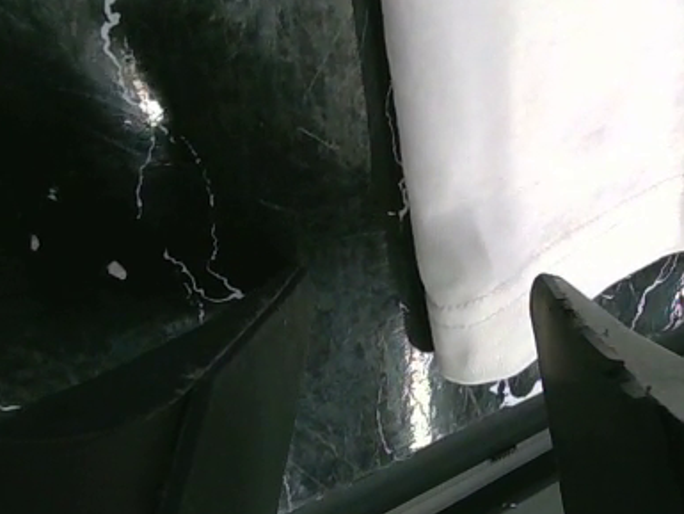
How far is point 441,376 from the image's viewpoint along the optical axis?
0.622 ft

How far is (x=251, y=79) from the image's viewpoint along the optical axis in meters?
0.131

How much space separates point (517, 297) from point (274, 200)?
68 mm

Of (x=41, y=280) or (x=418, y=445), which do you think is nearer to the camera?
(x=41, y=280)

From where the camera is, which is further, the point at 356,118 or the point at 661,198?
the point at 661,198

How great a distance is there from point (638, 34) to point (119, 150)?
0.413 feet

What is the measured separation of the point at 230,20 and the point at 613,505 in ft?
0.326

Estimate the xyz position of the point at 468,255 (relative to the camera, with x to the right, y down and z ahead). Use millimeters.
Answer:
(30, 0, 160)

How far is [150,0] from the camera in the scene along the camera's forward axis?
117 millimetres

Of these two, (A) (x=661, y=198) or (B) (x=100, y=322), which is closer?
(B) (x=100, y=322)

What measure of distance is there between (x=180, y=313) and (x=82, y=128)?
42 mm

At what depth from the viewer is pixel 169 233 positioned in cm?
13.7

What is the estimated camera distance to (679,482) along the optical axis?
2.53 inches

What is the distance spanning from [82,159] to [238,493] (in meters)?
0.062

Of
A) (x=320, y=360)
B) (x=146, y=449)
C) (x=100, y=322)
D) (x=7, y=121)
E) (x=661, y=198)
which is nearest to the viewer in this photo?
(x=146, y=449)

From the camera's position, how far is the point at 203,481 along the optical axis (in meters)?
0.090

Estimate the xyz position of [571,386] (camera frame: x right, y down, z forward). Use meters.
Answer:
(0.038, 0.021, 0.113)

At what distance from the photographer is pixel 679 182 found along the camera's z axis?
0.630ft

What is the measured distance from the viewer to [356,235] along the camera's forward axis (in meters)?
0.157

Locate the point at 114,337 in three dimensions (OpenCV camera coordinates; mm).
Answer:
(-43, 15, 141)

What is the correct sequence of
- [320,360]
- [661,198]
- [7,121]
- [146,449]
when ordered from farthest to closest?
[661,198] → [320,360] → [7,121] → [146,449]

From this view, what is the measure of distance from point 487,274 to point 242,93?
72 mm

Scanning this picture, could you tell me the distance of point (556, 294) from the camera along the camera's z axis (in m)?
0.128
